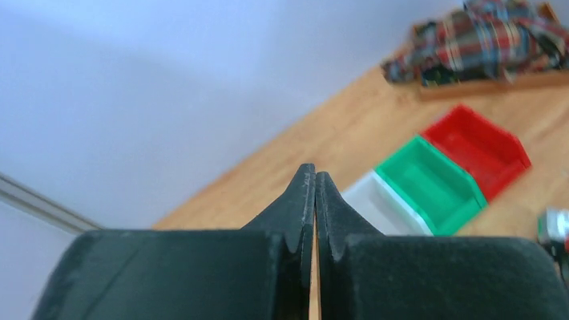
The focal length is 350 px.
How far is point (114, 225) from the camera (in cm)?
80.1
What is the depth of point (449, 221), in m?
0.62
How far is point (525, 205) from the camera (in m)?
0.65
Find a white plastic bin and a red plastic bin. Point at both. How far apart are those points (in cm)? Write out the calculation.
White plastic bin: at (371, 196), depth ≈ 72.8 cm
Red plastic bin: at (482, 147), depth ≈ 74.0 cm
Gap in the image plane ≈ 26.0 cm
Depth gap = 74.0 − 72.8 = 1.2 cm
Total distance = √(gap in the image plane² + depth gap²) = √(26.0² + 1.2²) = 26.0 cm
